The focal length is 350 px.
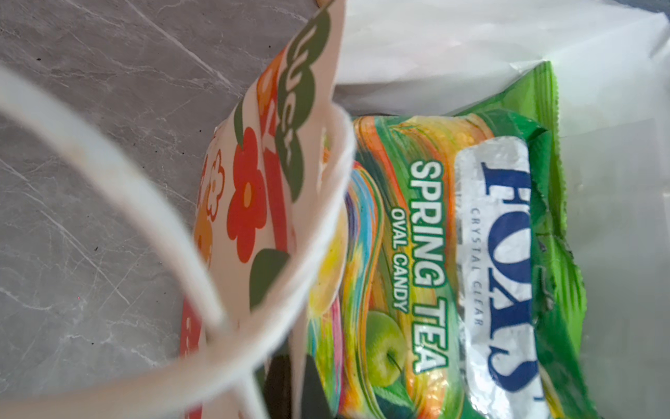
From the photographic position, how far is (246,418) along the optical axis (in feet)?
0.248

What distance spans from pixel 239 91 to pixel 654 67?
0.320 m

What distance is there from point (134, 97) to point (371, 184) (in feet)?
1.047

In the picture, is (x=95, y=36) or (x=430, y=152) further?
(x=95, y=36)

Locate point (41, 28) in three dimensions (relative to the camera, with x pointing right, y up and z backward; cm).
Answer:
(-31.7, 18.2, -32.8)

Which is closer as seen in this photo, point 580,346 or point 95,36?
point 580,346

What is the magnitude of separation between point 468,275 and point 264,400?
0.076m

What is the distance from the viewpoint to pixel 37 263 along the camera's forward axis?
293mm

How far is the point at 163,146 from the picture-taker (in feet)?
1.100

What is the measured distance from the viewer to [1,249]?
0.945 feet

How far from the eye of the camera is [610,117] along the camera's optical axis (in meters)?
0.175

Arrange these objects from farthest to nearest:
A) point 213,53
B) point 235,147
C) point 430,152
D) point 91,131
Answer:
1. point 213,53
2. point 91,131
3. point 235,147
4. point 430,152

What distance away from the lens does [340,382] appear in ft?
0.446

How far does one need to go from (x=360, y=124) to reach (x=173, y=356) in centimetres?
27.4

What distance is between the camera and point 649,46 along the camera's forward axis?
0.521 feet

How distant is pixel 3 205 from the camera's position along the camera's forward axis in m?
0.294

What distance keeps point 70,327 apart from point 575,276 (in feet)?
1.193

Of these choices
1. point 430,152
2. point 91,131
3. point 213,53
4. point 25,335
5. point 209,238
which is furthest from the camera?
point 213,53

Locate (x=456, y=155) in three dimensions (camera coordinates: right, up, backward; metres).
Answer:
(0.042, 0.019, -0.129)

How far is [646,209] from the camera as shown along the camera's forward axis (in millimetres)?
160

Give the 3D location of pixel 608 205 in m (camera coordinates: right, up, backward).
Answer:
(0.120, 0.003, -0.172)

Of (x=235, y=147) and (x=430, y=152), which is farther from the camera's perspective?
(x=235, y=147)

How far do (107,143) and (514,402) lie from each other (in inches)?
14.31
